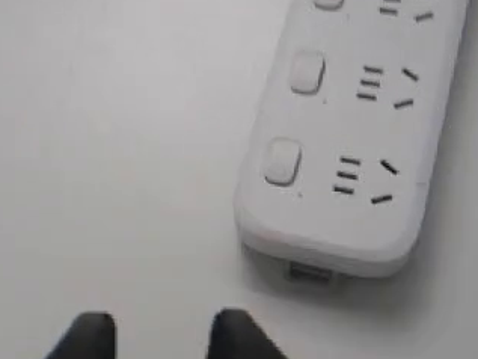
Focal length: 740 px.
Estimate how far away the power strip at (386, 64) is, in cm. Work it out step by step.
True size ~ 7.0 cm
Edge pixels: (279, 42), (450, 78)
Apparent size = sqrt((450 - 279)**2 + (78 - 42)**2) = 175 px
Depth = focal length * true size / apparent size = 740 * 7.0 / 175 = 29.6 cm
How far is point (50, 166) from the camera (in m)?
0.34
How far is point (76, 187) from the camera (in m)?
0.34
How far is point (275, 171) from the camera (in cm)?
29.2
